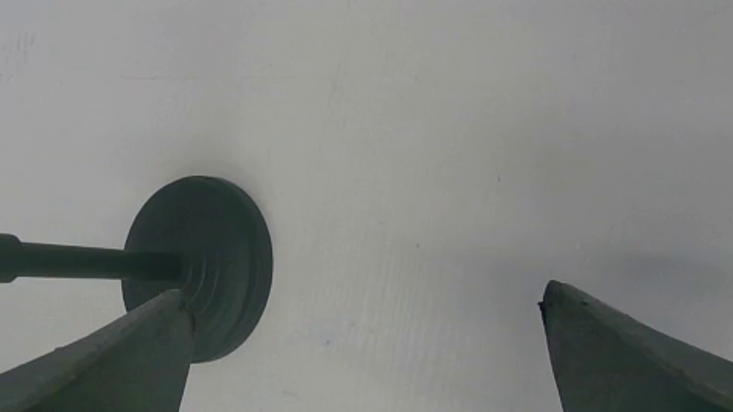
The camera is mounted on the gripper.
the round black disc seen at (204, 219) side relative to gripper (left/right)	Left
the round black disc seen at (204, 219) forward offset from the gripper tips along the tool axis	15 cm
